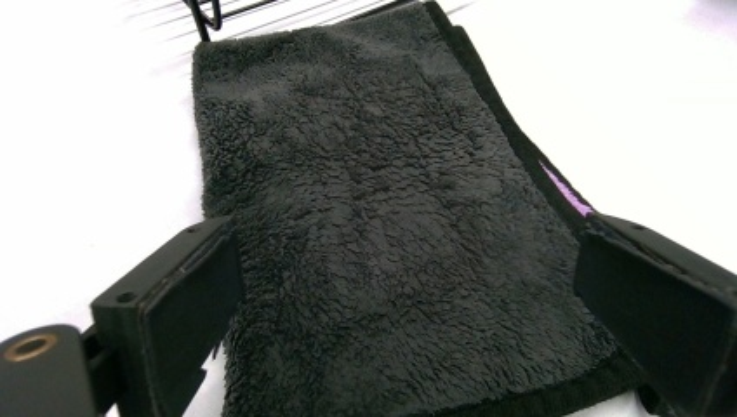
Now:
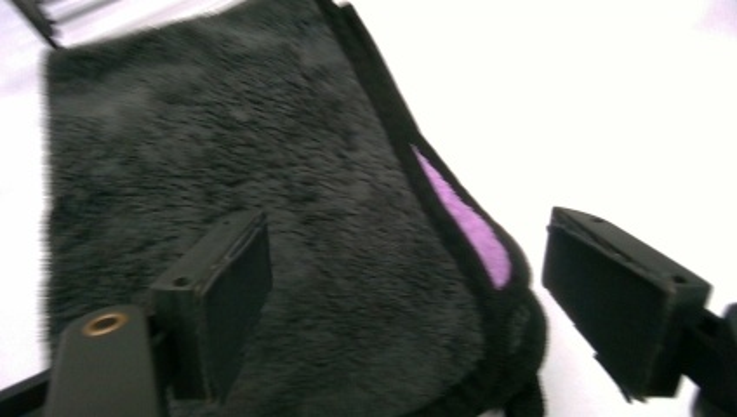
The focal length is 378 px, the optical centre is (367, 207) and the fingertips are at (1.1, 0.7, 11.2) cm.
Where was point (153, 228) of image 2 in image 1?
[309, 200]
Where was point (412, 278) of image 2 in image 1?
[550, 262]
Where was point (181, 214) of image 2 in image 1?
[333, 190]
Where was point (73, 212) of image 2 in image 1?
[235, 180]
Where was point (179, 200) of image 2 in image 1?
[330, 178]
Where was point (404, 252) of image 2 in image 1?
[539, 239]
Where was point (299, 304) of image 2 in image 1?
[452, 276]
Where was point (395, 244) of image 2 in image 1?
[530, 231]
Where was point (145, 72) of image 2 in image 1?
[283, 68]
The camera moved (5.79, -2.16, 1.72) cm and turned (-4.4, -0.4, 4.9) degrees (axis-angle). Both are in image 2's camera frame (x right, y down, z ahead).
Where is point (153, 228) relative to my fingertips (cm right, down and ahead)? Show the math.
In image 1: (309, 200)
Lens distortion: small
With the camera's turn undone = (309, 200) rotated by (4.4, 0.4, -4.9) degrees = (310, 176)
Parallax in x = 310 − 153 = 157 px
Pixels from centre = 310 − 367 = -57 px
Depth = (focal length × move right − pixels from centre × move ahead) ÷ parallax = (378 × 5.79 − (-57) × 1.72) ÷ 157 = (2188.62 − (-98.04)) ÷ 157 = 2286.66 ÷ 157 = 14.6 cm
Right of the camera = (x − centre x) × depth ÷ focal length = (153 − 367) × 14.6 ÷ 378 = -8.3 cm
Down from the camera = (y − centre y) × depth ÷ focal length = (228 − 207) × 14.6 ÷ 378 = 0.8 cm
Offset = (right, down, depth) − fingertips = (-8.3, 0.8, 14.6) − (1.1, 0.7, 11.2) = (-9.4, 0.1, 3.4) cm
Would the fingertips close on that exact spot? no
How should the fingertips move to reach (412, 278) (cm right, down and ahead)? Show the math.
In image 1: (550, 262)
Lens distortion: small
With the camera's turn undone = (550, 262) rotated by (4.4, 0.4, -4.9) degrees = (555, 217)
Parallax in x = 555 − 412 = 143 px
Pixels from centre = 555 − 367 = 188 px
Depth = (focal length × move right − pixels from centre × move ahead) ÷ parallax = (378 × 5.79 − 188 × 1.72) ÷ 143 = (2188.62 − 323.36) ÷ 143 = 1865.26 ÷ 143 = 13.0 cm
Right of the camera = (x − centre x) × depth ÷ focal length = (412 − 367) × 13.0 ÷ 378 = 1.5 cm
Down from the camera = (y − centre y) × depth ÷ focal length = (278 − 207) × 13.0 ÷ 378 = 2.4 cm
Offset = (right, down, depth) − fingertips = (1.5, 2.4, 13.0) − (1.1, 0.7, 11.2) = (0.4, 1.7, 1.8) cm
Would the fingertips close on that exact spot? no
